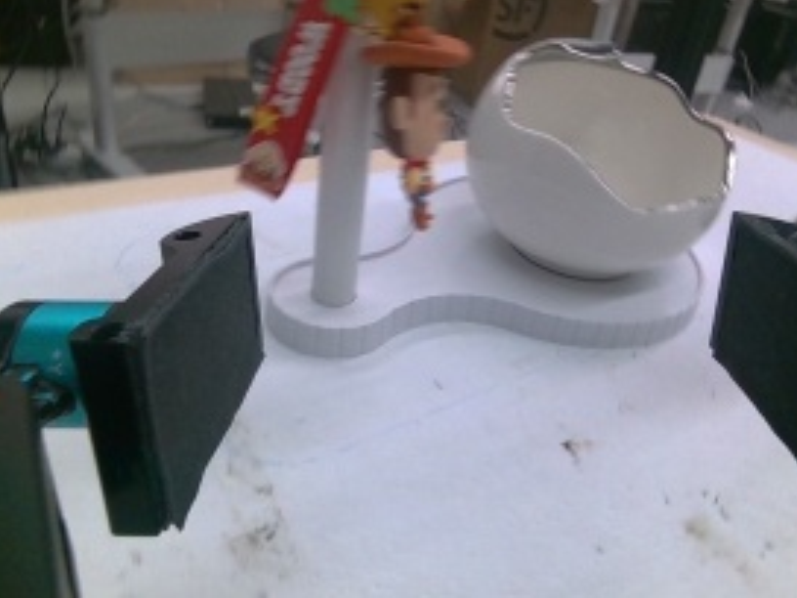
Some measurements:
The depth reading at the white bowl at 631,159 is 0.376 m.
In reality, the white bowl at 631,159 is 0.124 m wide.
